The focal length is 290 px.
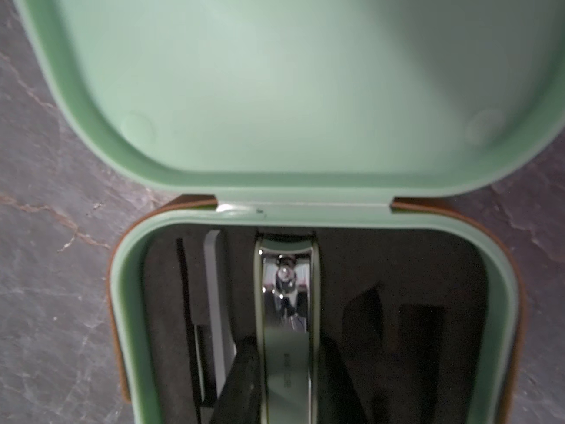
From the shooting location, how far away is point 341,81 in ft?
0.197

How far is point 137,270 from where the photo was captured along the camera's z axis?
87mm

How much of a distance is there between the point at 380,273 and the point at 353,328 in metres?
0.019

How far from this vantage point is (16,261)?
103 mm

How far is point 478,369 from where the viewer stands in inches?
3.46

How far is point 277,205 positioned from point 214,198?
0.054 feet

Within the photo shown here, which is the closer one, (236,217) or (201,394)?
(236,217)

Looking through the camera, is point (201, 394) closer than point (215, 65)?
No

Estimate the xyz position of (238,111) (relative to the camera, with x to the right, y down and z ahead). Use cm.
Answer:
(-0.9, -2.1, 6.3)

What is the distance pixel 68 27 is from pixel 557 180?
131 mm

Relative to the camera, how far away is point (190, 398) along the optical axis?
0.099 metres

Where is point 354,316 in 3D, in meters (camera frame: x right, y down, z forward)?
(0.021, 0.028, 0.086)

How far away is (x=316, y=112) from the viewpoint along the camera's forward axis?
0.062 meters

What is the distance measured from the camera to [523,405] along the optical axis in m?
0.097

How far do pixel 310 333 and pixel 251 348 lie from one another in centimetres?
1.9

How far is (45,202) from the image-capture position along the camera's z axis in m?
0.095

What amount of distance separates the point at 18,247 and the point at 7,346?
4.0 centimetres

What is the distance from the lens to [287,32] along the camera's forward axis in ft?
0.186

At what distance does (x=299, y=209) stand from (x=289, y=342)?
38 millimetres

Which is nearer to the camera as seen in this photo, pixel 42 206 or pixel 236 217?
pixel 236 217

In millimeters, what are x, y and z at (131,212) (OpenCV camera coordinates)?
(-47, 0, 92)
